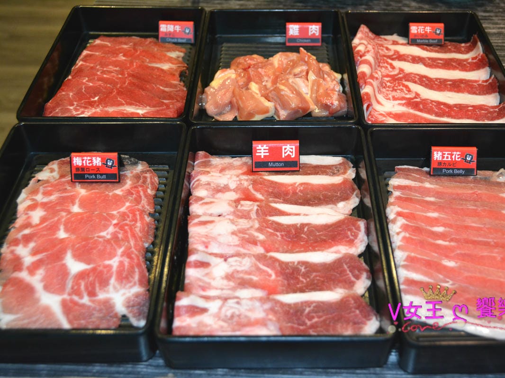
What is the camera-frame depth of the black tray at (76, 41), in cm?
81.0
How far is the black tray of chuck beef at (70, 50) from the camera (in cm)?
81.0
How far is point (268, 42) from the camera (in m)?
0.78
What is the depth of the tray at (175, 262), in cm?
69.7
